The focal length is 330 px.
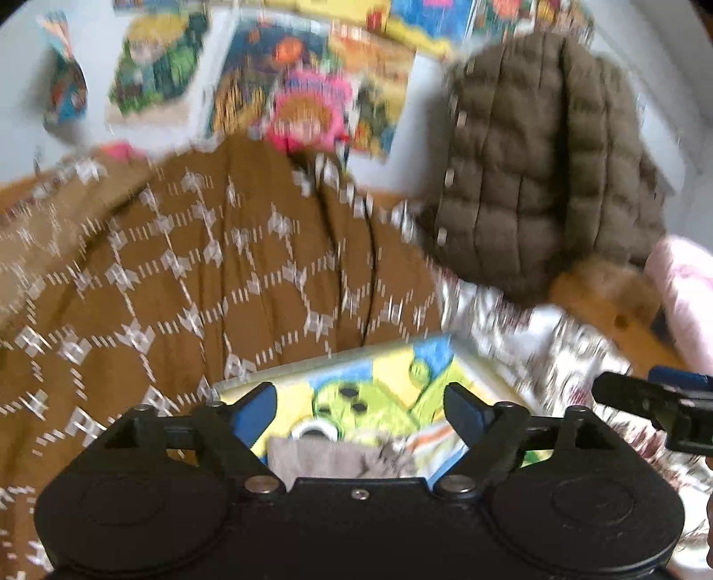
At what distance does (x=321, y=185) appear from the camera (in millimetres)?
515

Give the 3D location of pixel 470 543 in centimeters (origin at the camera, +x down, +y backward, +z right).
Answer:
(4.0, -4.4, 1.8)

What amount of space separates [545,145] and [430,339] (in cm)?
46.9

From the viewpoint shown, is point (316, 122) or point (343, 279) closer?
point (343, 279)

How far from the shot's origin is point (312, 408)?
36.8 centimetres

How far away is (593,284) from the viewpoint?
1.753 ft

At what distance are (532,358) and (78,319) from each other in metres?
0.625

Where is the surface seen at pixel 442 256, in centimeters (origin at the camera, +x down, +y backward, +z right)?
(-11.3, -71.8, 17.8)

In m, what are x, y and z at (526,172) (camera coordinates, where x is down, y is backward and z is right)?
(-0.278, -0.590, 0.340)

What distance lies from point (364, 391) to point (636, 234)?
546 mm

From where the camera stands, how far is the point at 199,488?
53mm

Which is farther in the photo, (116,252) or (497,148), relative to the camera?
(497,148)

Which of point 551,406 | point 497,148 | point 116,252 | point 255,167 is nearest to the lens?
point 116,252

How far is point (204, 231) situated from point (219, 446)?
391 millimetres

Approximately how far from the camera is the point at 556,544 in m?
0.038

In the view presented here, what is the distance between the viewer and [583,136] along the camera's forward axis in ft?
1.537

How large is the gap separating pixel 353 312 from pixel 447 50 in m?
0.914

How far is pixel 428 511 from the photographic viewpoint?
0.053m

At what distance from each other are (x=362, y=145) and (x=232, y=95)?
0.398m

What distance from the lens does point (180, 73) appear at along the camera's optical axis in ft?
2.060

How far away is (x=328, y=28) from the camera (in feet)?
2.222

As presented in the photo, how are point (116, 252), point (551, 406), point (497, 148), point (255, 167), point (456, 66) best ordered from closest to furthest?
point (116, 252) → point (551, 406) → point (255, 167) → point (497, 148) → point (456, 66)

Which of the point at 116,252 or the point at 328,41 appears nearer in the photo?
the point at 116,252
